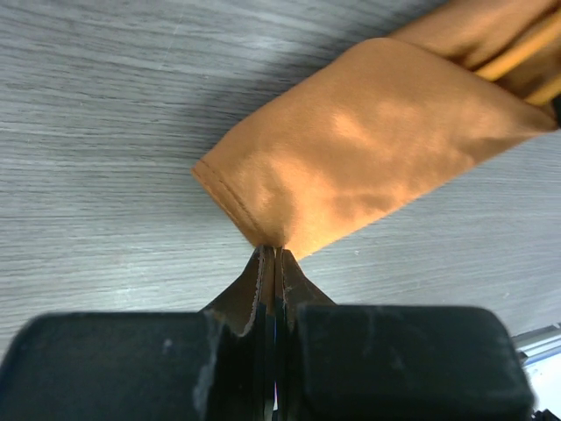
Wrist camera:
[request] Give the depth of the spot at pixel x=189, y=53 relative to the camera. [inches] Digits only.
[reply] 4.5
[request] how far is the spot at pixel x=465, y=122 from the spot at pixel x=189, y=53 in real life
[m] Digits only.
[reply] 0.122
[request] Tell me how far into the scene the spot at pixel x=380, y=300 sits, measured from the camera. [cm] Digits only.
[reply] 25.9
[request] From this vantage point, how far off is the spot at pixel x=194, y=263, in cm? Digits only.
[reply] 16.5
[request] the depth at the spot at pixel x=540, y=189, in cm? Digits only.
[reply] 26.3
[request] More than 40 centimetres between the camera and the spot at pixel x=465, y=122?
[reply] No.
